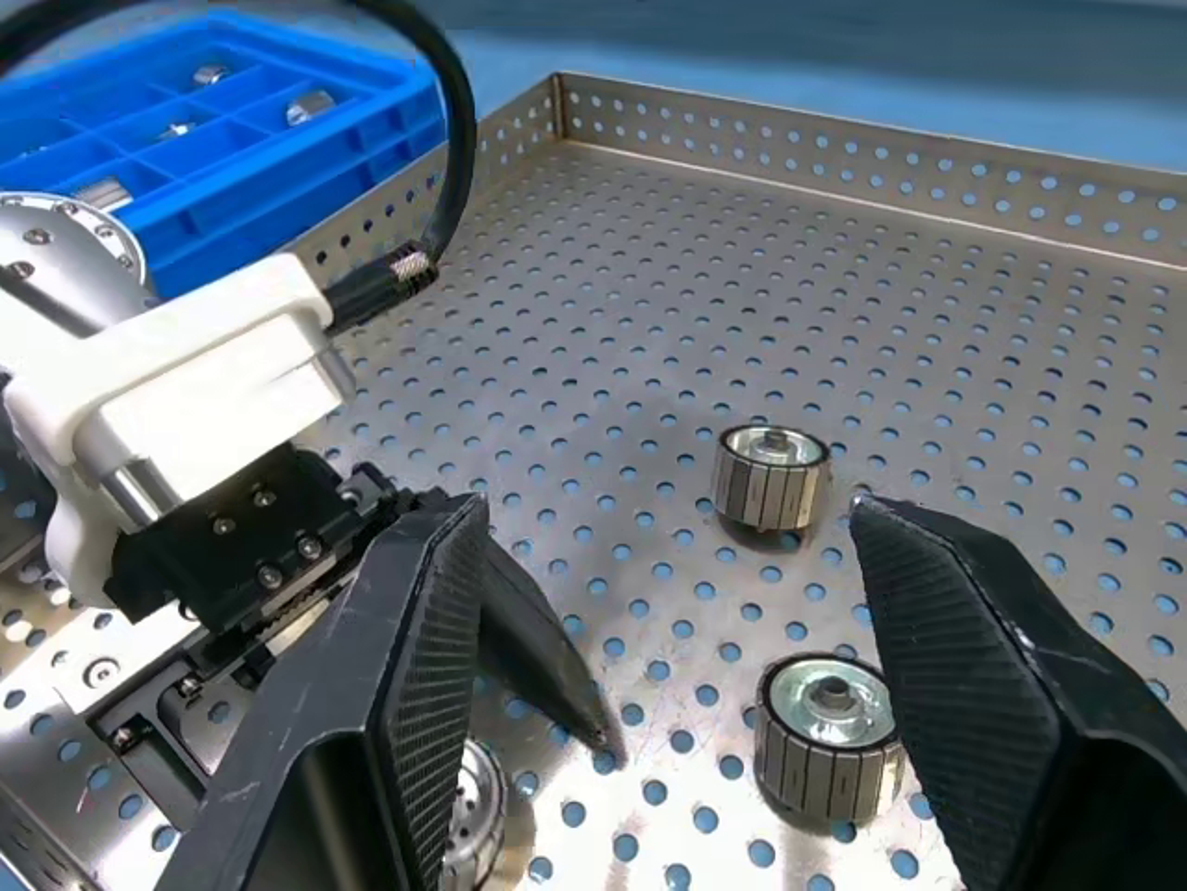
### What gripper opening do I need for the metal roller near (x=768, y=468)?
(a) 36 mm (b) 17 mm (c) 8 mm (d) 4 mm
a

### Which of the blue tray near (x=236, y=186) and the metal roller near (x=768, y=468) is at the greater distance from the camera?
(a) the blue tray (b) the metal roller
a

